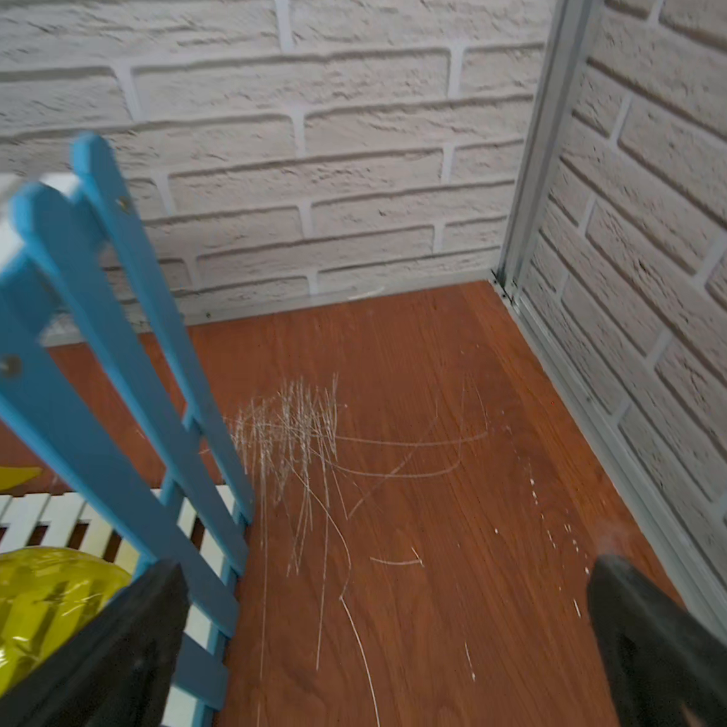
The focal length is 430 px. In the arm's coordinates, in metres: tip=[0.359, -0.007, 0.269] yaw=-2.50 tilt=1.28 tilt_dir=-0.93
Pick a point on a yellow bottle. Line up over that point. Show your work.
Yellow bottle: pixel (16, 618)
Going straight down, the gripper lands: below the picture
Gap right in the picture ≈ -0.189 m
Gap up in the picture ≈ 0.030 m
Picture right, in the arm's axes = (cos(yaw), sin(yaw)) = (cos(-2.50), sin(-2.50)) = (-0.801, -0.598)
Picture up, in the arm's axes = (-sin(yaw), cos(yaw)) = (0.598, -0.801)
Move = gap right × picture right + gap up × picture up = -0.189 × (-0.801, -0.598) + 0.030 × (0.598, -0.801) = (0.169, 0.089) m
Goal = tip + move = (0.359, -0.007) + (0.169, 0.089) = (0.528, 0.082) m
Length of the move = √(0.169² + 0.089²) = 0.191 m
Lined up to begin with (within 0.02 m)? 0.191 ≥ 0.02, so no
